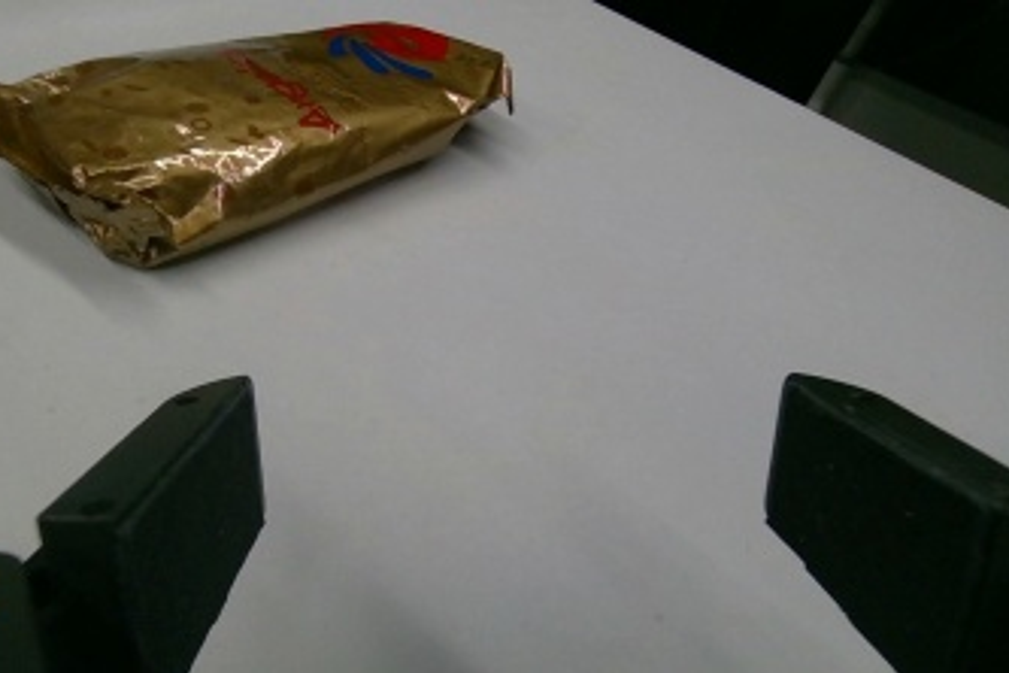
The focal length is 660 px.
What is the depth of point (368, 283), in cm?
20.8
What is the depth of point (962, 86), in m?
1.498
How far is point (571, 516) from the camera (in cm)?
16.7
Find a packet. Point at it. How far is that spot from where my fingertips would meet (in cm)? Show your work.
Where the fingertips would meet: pixel (508, 401), depth ≈ 11.2 cm
Packet: pixel (228, 128), depth ≈ 19.5 cm
Forward = object depth − fingertip depth = 19.5 − 11.2 = 8.3 cm
Right of the fingertips ≈ -7.6 cm
Down from the fingertips ≈ -7.6 cm
Distance = √(forward² + right² + down²) = √(8.3² + (-7.6)² + (-7.6)²) = 13.6 cm
